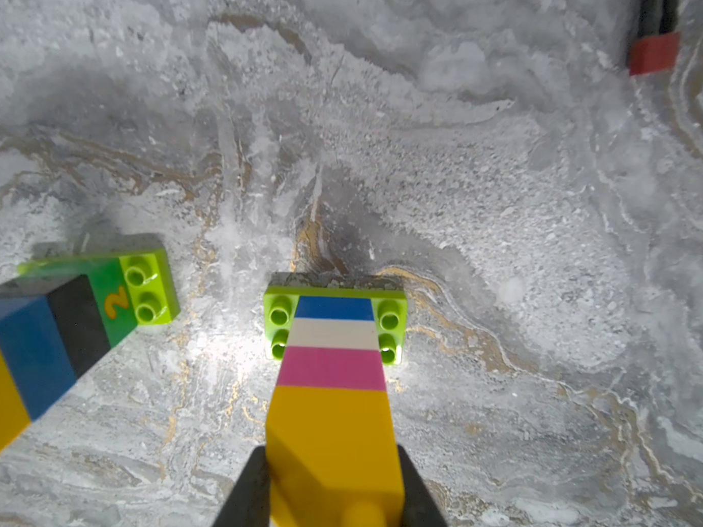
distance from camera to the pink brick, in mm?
Looks like 104 millimetres.
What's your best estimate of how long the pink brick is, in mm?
Around 31 millimetres, longest side.
